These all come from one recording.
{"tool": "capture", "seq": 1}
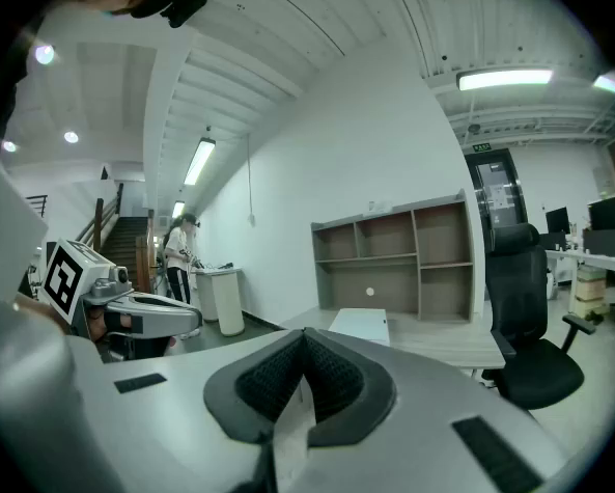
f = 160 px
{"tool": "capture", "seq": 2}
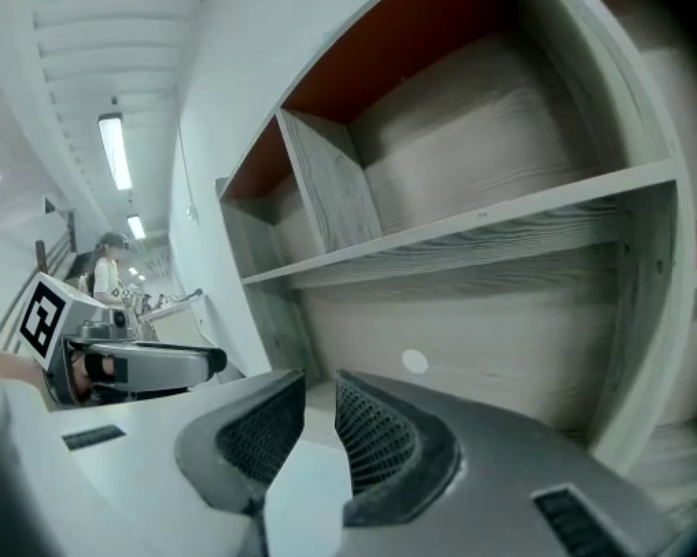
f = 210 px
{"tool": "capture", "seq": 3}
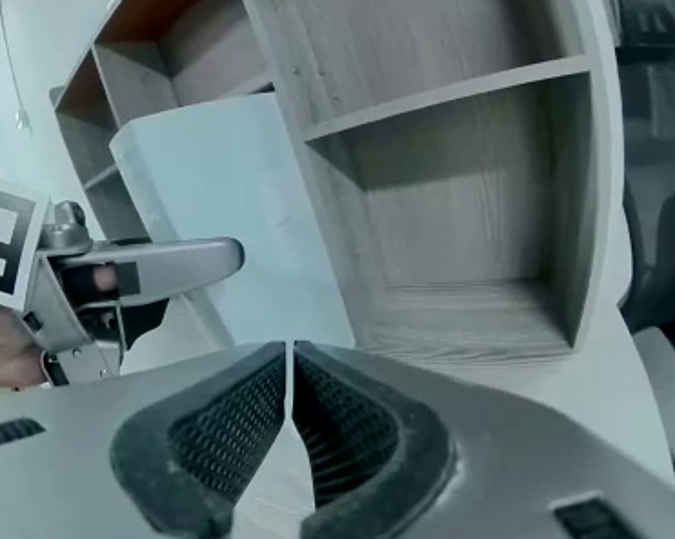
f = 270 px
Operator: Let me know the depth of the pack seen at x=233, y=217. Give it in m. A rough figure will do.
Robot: 0.2
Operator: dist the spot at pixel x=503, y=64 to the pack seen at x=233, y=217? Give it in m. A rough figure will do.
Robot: 0.3
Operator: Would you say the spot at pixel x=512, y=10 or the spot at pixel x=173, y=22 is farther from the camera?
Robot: spot at pixel x=173, y=22
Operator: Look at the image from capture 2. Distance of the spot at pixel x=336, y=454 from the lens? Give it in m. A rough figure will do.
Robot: 0.3
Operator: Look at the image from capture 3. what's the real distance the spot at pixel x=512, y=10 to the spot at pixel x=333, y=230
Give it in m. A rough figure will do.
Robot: 0.3
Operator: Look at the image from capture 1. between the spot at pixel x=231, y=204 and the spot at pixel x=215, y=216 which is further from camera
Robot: spot at pixel x=215, y=216
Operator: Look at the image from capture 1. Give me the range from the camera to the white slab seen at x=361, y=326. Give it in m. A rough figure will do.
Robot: 0.6
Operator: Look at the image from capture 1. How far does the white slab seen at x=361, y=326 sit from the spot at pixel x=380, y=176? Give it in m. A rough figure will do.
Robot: 0.9
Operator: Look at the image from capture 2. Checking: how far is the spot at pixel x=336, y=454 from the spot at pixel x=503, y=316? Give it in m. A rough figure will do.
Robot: 0.3
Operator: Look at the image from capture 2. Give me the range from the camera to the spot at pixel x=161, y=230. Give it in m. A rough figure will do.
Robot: 3.4
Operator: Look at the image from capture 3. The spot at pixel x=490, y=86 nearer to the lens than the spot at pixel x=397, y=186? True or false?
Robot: True.
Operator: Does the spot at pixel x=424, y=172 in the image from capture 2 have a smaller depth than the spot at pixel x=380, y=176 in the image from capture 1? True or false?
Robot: True.
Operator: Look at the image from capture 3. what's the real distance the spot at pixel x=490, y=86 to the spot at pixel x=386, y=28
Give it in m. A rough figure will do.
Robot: 0.2
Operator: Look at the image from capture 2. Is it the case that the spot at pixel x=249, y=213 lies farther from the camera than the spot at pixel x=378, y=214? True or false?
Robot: True.
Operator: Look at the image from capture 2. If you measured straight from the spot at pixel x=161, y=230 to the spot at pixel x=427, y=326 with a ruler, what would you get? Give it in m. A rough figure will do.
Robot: 5.3
